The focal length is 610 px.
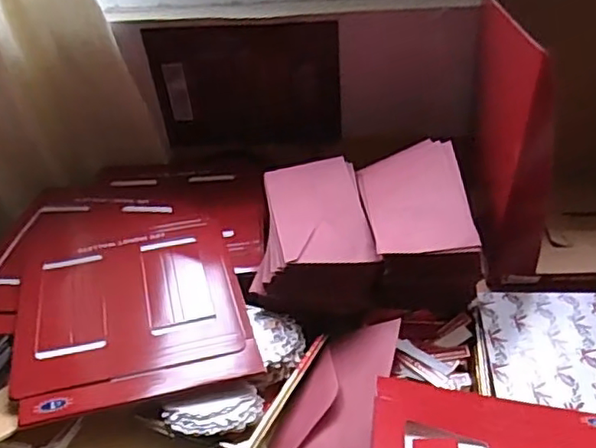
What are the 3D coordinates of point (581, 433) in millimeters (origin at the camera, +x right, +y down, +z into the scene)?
(202, 148, 414)

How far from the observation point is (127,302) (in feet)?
1.92

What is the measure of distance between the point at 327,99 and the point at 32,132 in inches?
14.74

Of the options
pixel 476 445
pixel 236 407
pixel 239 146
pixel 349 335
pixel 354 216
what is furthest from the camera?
pixel 239 146

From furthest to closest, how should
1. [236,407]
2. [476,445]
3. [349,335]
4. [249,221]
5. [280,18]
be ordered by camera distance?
[280,18]
[249,221]
[349,335]
[236,407]
[476,445]

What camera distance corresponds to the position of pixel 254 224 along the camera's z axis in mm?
691

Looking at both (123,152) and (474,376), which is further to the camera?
(123,152)

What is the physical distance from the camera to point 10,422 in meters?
0.48

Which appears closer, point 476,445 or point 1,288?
point 476,445

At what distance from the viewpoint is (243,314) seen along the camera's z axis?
572 millimetres

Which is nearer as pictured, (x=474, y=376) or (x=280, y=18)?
(x=474, y=376)

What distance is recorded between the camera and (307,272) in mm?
559

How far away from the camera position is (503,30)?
605mm

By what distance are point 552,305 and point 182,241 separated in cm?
38.4

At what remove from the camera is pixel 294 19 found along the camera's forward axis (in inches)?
30.63

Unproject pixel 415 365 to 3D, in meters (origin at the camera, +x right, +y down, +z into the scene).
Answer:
(0.103, 0.125, 0.526)

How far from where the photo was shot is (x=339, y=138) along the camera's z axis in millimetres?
831

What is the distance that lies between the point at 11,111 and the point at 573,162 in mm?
716

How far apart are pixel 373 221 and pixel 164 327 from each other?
22.5cm

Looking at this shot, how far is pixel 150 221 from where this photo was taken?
27.89 inches

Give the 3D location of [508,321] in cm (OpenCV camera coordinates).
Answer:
(19.5, 9.0, 55.3)

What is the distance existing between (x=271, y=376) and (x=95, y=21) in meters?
0.46

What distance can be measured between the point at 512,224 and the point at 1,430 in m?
0.48
